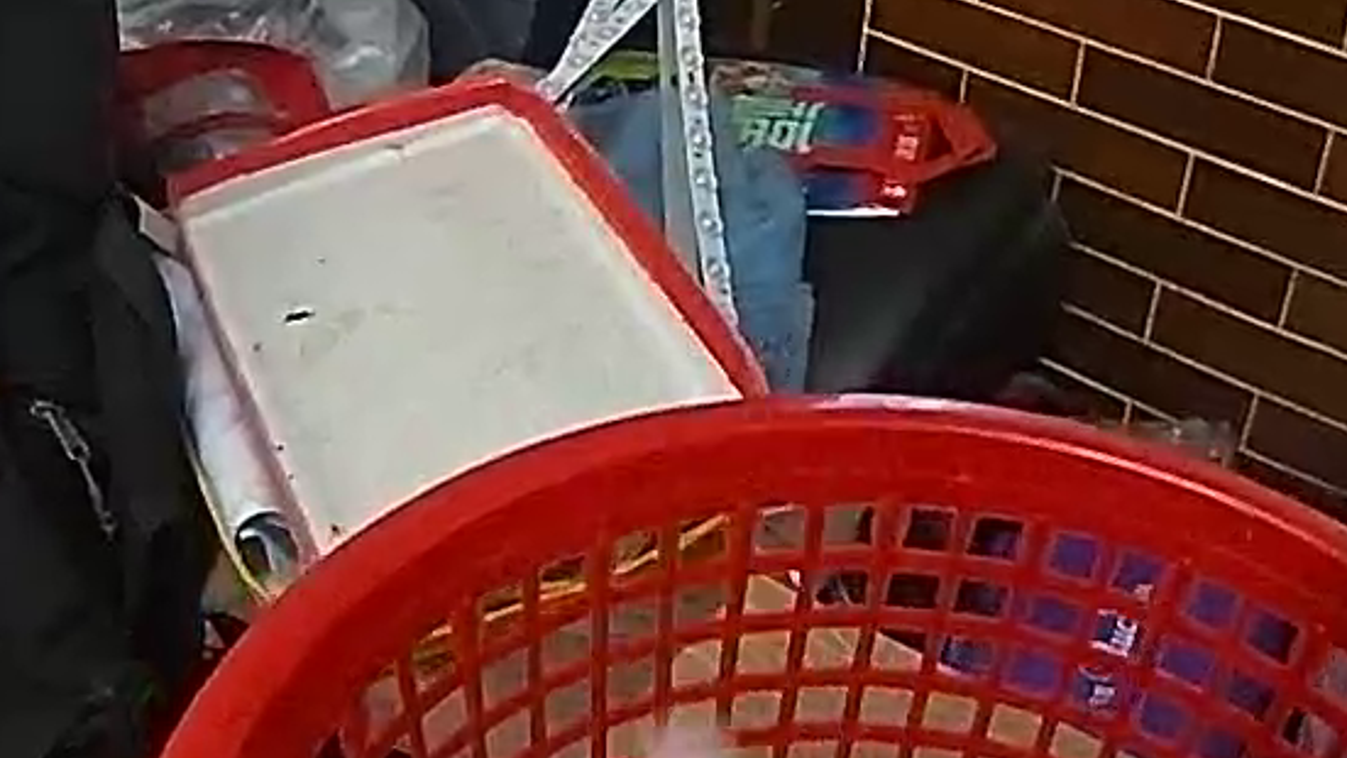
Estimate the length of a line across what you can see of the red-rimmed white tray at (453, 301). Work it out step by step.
True span ≈ 24.2 cm
Edge pixels: (189, 394), (635, 211)
Span in pixels = √((635 − 189)² + (394 − 211)²) = 482 px
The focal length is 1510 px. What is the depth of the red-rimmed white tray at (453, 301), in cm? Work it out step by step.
Depth = focal length × true span ÷ span in pixels = 1510 × 24.2 ÷ 482 = 75.8 cm
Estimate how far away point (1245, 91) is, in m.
0.985
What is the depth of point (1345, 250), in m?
0.980
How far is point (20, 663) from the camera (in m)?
0.596
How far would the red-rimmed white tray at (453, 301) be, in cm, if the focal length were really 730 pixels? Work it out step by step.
Depth = focal length × true span ÷ span in pixels = 730 × 24.2 ÷ 482 = 36.7 cm
